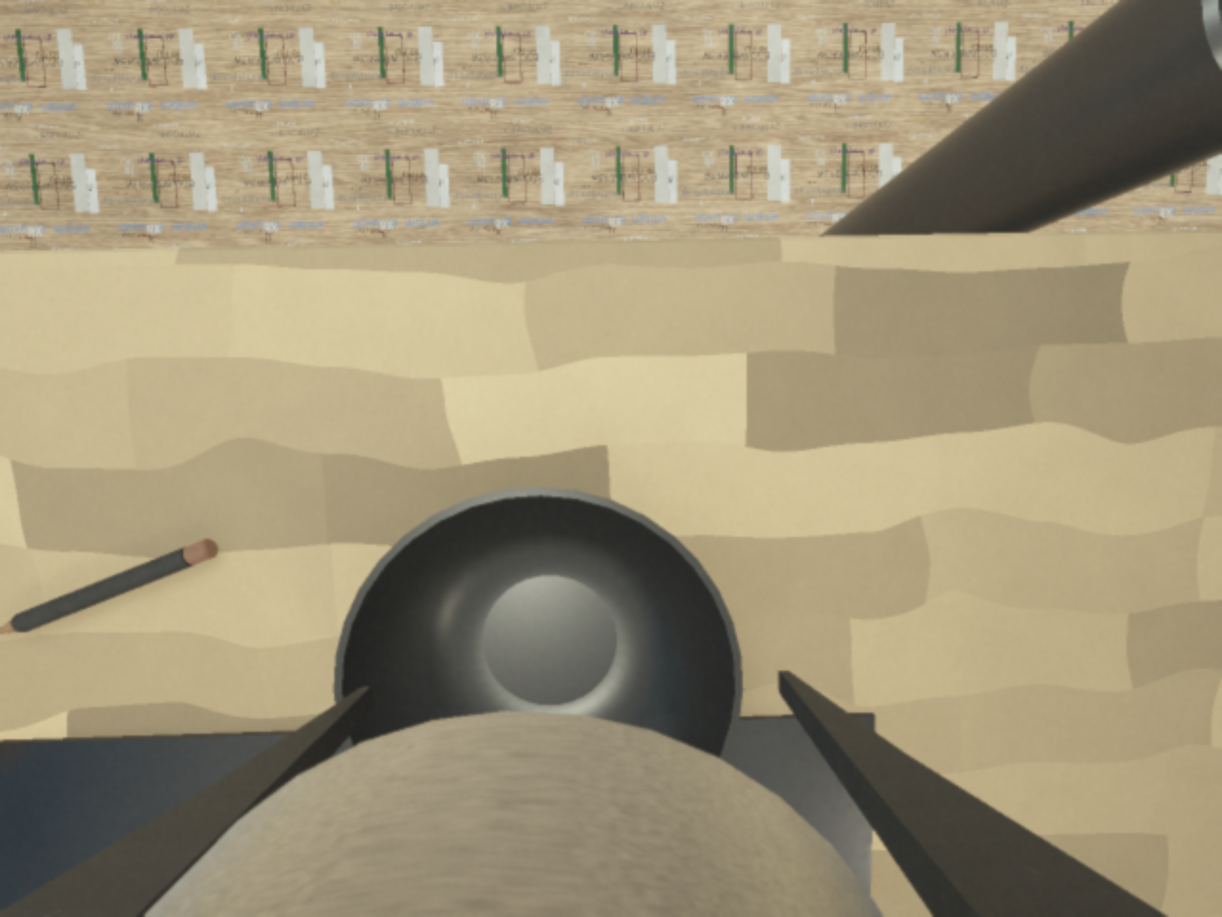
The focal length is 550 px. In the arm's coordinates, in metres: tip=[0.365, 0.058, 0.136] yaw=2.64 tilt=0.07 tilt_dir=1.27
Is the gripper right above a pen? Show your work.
Pen: at (111, 587)
Where the gripper would land: (583, 576)
Gap right in the image ≈ -0.202 m
Gap up in the image ≈ 0.005 m
Image right, in the arm's axes = (cos(yaw), sin(yaw)) = (cos(2.64), sin(2.64)) = (-0.877, 0.481)
Image up, in the arm's axes = (-sin(yaw), cos(yaw)) = (-0.481, -0.877)
Move = gap right × image right + gap up × image up = -0.202 × (-0.877, 0.481) + 0.005 × (-0.481, -0.877) = (0.175, -0.102) m
Target = tip + move = (0.365, 0.058) + (0.175, -0.102) = (0.540, -0.044) m
Length of the move = √(0.175² + (-0.102)²) = 0.203 m
Lined up (within 0.02 m)? 0.203 ≥ 0.02, so no
